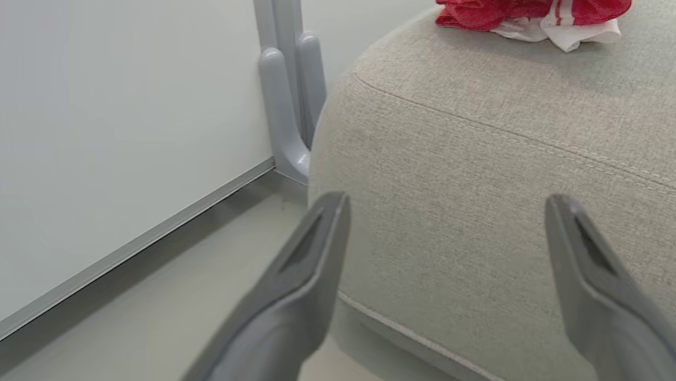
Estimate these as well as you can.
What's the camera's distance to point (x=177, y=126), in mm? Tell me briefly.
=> Depth: 601 millimeters.
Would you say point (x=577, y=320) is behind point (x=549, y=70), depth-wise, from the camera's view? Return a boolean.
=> false
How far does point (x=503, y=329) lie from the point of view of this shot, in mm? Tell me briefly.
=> Roughly 352 millimeters.
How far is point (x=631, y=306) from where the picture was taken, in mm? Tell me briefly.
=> I'd say 70 millimeters.
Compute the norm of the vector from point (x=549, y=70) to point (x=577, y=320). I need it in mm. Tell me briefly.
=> About 296 millimeters.
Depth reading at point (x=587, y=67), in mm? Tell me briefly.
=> It's 327 millimeters away.
